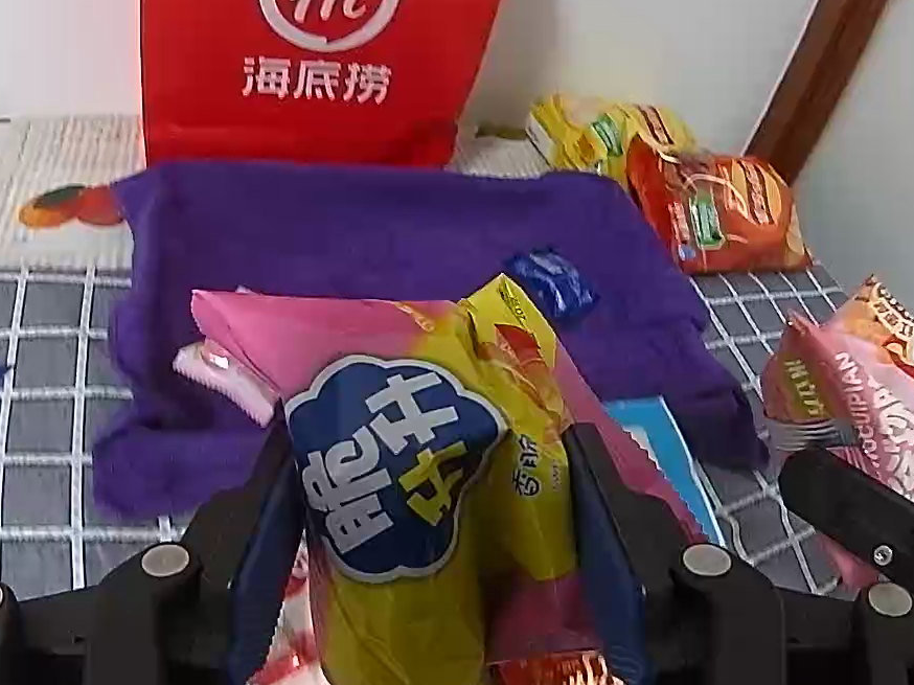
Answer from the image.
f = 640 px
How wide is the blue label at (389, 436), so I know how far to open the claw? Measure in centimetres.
3.0
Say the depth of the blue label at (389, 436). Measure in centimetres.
9.7
